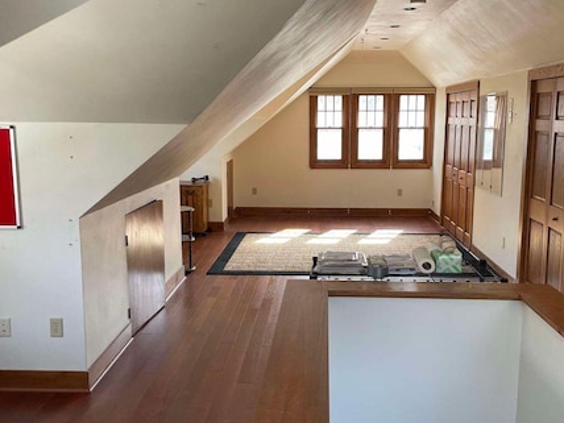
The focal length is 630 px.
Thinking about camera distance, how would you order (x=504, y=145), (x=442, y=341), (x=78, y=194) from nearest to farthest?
1. (x=442, y=341)
2. (x=78, y=194)
3. (x=504, y=145)

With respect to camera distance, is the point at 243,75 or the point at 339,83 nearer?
the point at 243,75

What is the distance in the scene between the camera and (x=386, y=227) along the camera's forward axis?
8.77 meters

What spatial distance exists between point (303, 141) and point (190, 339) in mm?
5640

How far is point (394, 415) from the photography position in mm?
2588

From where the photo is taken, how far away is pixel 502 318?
249cm

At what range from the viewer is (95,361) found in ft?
12.3

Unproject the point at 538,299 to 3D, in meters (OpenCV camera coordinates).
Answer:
(0.98, 0.34, 2.37)

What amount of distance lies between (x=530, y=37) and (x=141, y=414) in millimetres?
3702

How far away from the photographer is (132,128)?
3.33m

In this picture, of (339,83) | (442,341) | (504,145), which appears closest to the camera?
(442,341)

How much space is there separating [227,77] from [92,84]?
0.65 m

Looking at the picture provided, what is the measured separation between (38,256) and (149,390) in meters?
0.99

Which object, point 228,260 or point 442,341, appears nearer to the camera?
point 442,341

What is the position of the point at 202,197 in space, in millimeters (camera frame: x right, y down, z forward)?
(-1028, -186, 8131)

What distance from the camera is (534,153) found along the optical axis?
5.24 meters

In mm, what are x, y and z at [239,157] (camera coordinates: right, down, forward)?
(-659, -833, 9728)

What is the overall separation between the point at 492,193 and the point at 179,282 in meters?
3.28

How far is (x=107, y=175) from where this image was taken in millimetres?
3458

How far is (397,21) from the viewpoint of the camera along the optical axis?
19.6 feet

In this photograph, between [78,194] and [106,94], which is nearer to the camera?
[106,94]

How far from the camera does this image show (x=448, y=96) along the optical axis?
330 inches

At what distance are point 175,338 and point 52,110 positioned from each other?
1.93 m
